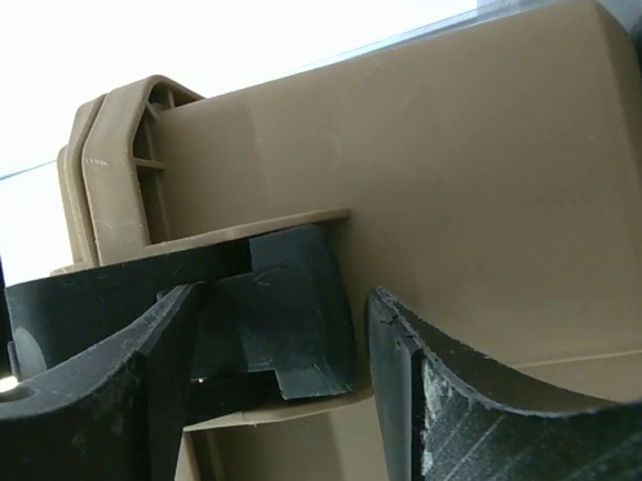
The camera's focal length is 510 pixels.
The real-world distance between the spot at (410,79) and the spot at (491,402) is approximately 120 mm.
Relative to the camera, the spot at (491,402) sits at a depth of 66 mm.
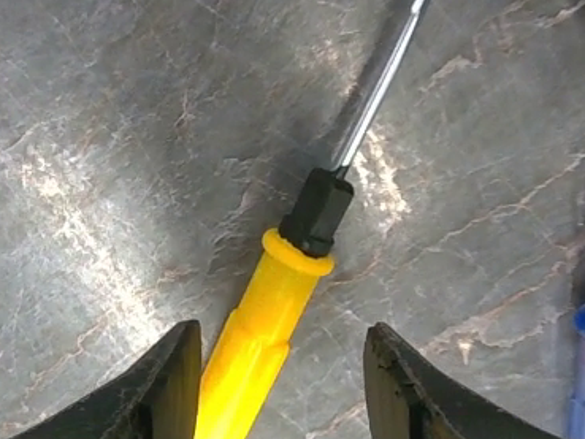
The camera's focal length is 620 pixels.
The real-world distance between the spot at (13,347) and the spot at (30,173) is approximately 50 mm.
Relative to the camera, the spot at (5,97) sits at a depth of 150 mm.
